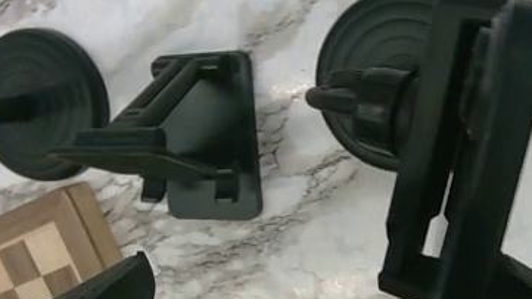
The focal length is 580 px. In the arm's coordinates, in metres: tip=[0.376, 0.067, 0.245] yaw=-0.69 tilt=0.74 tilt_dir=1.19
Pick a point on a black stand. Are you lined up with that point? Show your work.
Black stand: at (184, 136)
Where the gripper would land if lowered straight down: (428, 158)
Offset right in the image: about -0.166 m
Offset up in the image: about 0.014 m
Image right, in the arm's axes = (cos(yaw), sin(yaw)) = (cos(-0.69), sin(-0.69)) = (0.771, -0.637)
Image up, in the arm's axes = (-sin(yaw), cos(yaw)) = (0.637, 0.771)
Move = offset right * image right + offset up * image up = -0.166 * (0.771, -0.637) + 0.014 * (0.637, 0.771) = (-0.119, 0.117) m
Target = tip + move = (0.376, 0.067) + (-0.119, 0.117) = (0.257, 0.184) m
Distance to move = sqrt((-0.119)^2 + 0.117^2) = 0.167 m
Lined up (within 0.02 m)? 0.167 >= 0.02, so no
